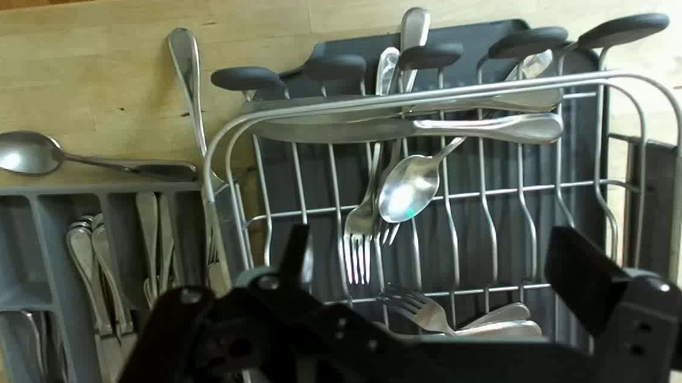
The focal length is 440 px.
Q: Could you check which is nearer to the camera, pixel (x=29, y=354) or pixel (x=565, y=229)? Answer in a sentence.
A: Pixel (x=565, y=229) is closest.
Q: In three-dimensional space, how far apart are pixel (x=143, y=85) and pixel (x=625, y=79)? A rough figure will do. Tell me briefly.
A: Around 0.42 m, point to point.
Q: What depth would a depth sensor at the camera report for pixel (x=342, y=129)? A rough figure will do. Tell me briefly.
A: 0.35 m from the camera.
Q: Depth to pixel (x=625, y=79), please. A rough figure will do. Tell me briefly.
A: About 0.36 m.
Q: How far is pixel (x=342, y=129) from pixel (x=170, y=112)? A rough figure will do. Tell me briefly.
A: Somewhere around 0.18 m.
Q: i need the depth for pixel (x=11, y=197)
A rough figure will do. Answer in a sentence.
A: The depth is 0.44 m.
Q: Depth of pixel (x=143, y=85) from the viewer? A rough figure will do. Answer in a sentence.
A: It's 0.41 m away.
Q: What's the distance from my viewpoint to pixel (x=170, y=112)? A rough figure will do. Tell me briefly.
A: 0.41 m or so.
